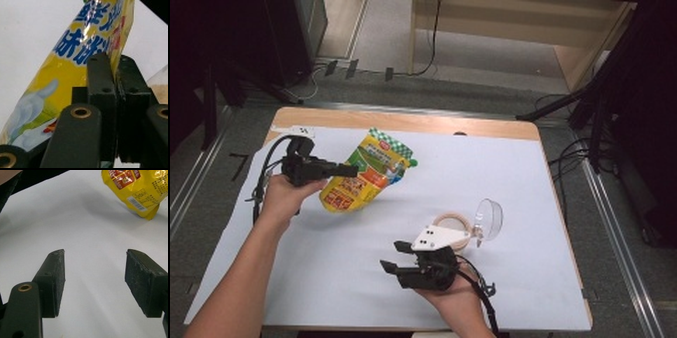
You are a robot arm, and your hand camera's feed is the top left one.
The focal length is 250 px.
What's the range from the camera to point (163, 30), in inches?
20.9 inches.
Please report the distance between the lens and point (159, 147). (Unit: inches)
2.6 inches.
How far is point (150, 119) from me, looking through this camera, in inches?
2.8 inches.
Can you tell how far point (6, 101) is from the camera, in inches?
9.0 inches.
Tell me the distance from the camera to point (158, 129). (Unit: inches)
2.6 inches.
camera to point (159, 62) distance pls
(Unit: inches)
17.2 inches.
If I'm looking through this camera, how far away is point (10, 45), in inches?
10.6 inches.
Point (150, 119) and point (6, 101): distance, in inches?
7.1 inches.
